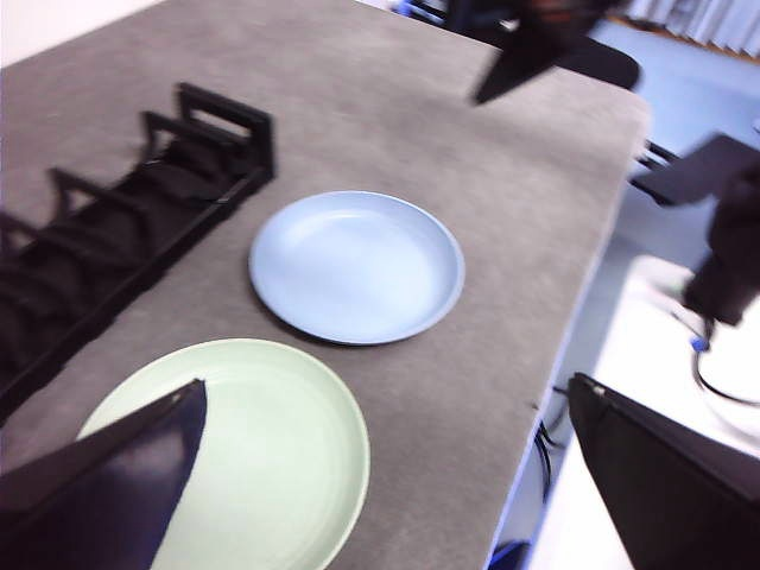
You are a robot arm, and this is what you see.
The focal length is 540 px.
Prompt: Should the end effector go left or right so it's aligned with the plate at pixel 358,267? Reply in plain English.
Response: From the hand's current position, the plate at pixel 358,267 is to the left.

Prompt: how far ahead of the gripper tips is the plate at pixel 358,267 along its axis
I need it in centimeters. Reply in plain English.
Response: The remaining forward travel before the fingers are even with the plate at pixel 358,267 is 39.3 centimeters.

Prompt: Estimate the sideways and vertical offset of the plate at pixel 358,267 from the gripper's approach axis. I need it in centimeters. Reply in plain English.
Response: The sideways and vertical offset from the gripper's axis to the plate at pixel 358,267 is 3.1 centimeters left and 9.9 centimeters down.

